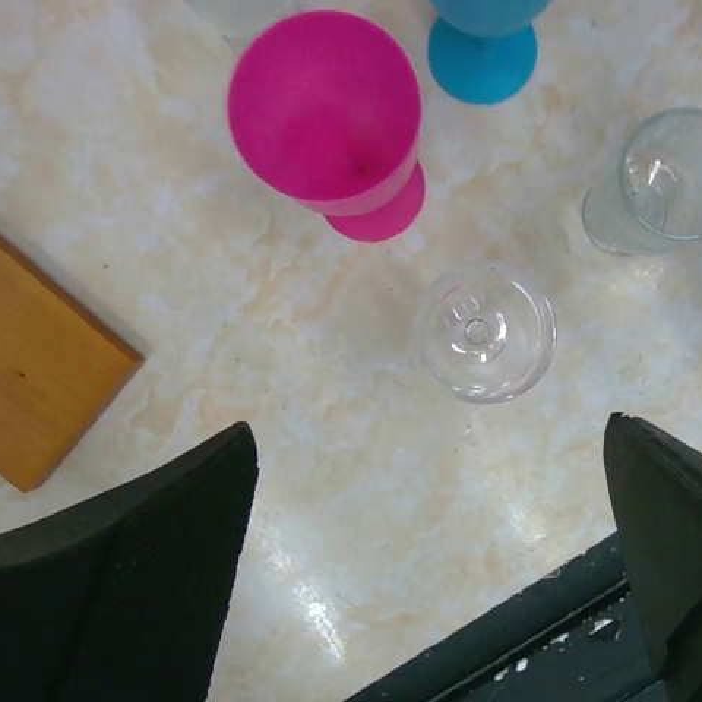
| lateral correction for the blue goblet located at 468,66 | right |
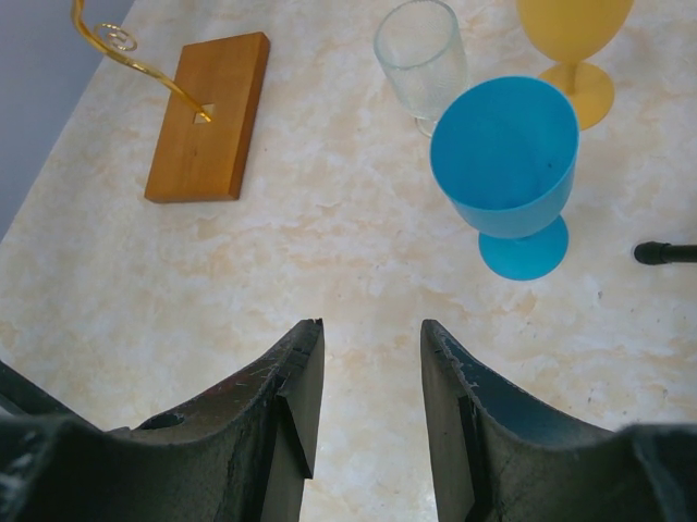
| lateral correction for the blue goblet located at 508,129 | right |
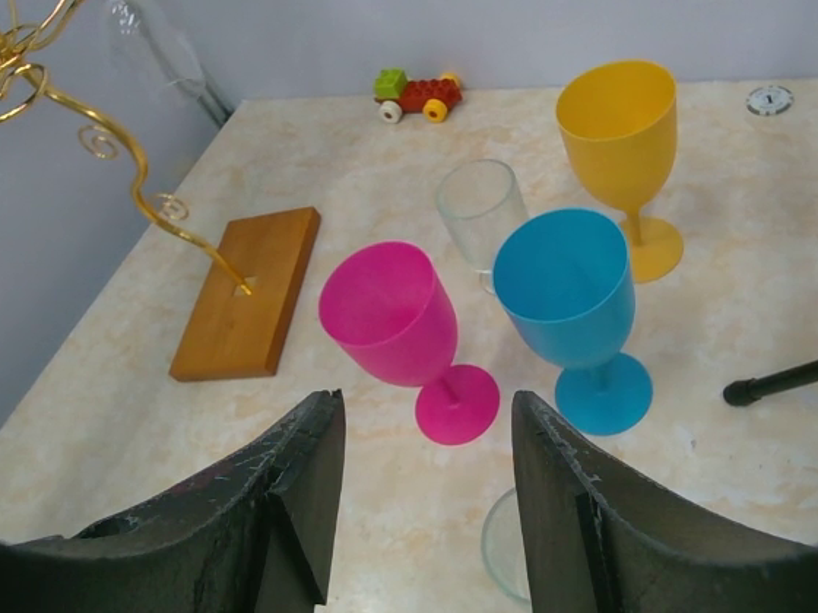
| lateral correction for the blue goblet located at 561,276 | right |
